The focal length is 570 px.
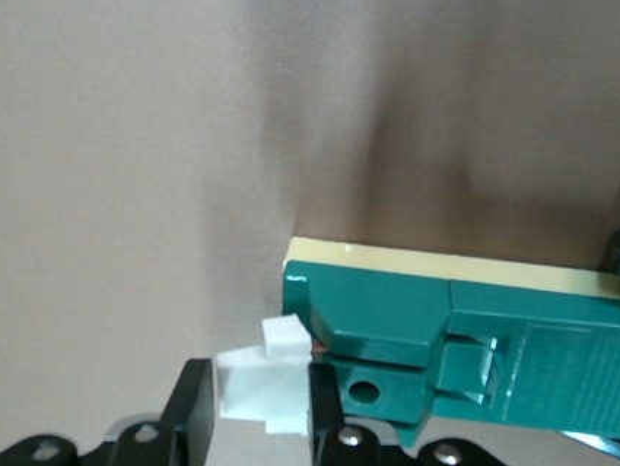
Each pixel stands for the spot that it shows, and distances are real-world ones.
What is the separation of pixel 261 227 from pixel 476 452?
10.4 centimetres

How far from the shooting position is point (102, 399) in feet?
0.809

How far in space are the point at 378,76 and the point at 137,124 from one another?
8.0cm

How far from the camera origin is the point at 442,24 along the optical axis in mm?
157

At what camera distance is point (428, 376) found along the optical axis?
0.529 ft

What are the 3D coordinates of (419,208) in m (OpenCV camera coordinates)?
(0.035, -0.008, 0.184)

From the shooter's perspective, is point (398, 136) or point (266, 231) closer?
point (398, 136)

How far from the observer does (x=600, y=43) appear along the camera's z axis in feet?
0.505

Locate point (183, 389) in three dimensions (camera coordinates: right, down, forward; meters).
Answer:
(-0.033, 0.040, 0.146)

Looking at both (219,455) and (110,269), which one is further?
(219,455)

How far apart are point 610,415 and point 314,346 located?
3.61 inches

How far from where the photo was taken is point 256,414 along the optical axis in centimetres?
16.2

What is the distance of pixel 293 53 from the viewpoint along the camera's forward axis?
0.166 m

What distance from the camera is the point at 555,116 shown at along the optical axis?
16.5 centimetres

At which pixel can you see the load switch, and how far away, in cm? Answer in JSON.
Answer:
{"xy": [495, 361], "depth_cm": 17.0}

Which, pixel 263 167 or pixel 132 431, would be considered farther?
pixel 263 167

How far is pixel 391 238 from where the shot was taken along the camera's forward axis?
191mm

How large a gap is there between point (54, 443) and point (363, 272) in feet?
0.318
